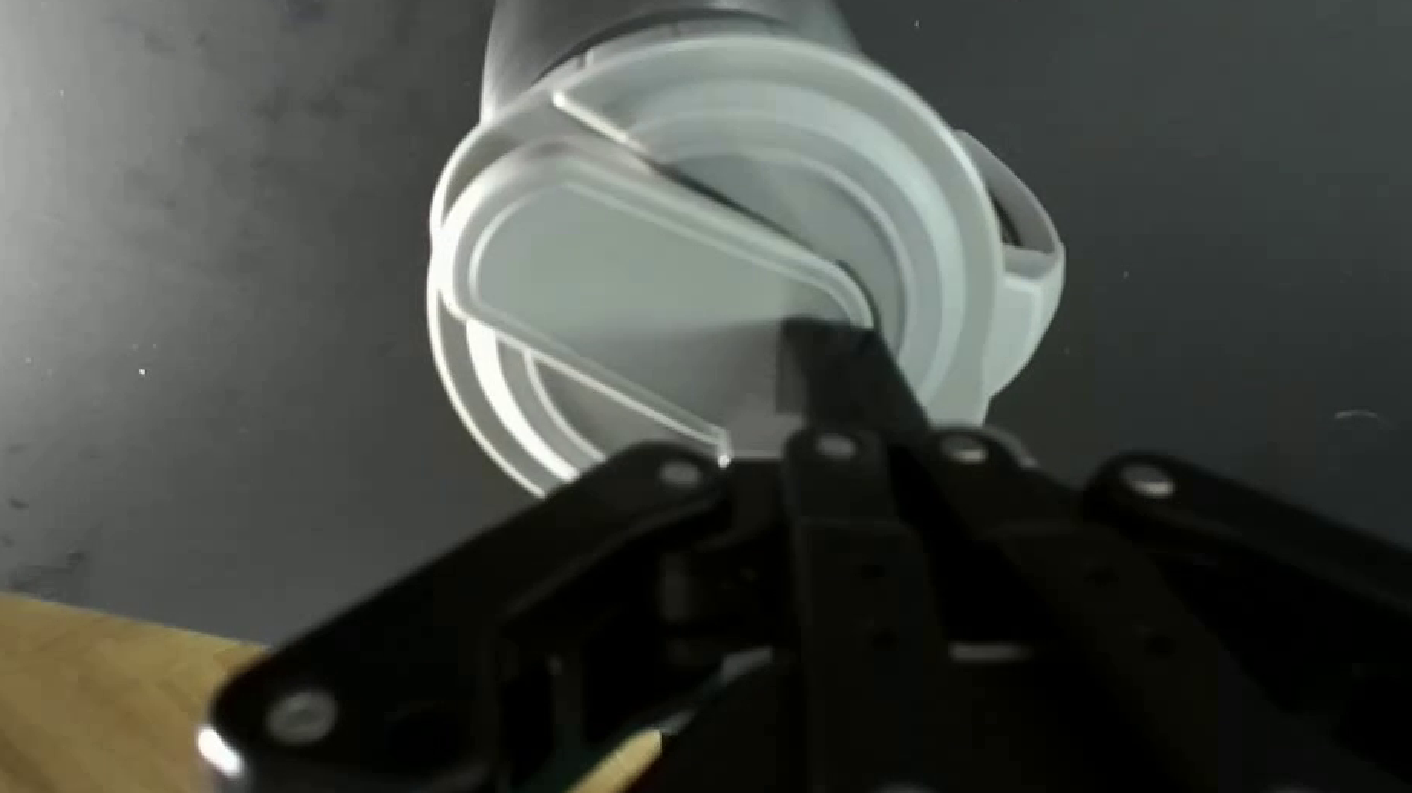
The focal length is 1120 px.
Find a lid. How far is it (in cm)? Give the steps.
Position in the image: (722, 189)
Edges: (429, 287), (988, 195)
Size in the image = √((988 − 429)² + (287 − 195)²) = 567 px
True size ≈ 8.3 cm
Distance = focal length × true size / size in the image = 1120 × 8.3 / 567 = 16.4 cm
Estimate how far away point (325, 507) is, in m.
0.47
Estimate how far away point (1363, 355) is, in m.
0.46
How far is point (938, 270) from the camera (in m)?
0.17
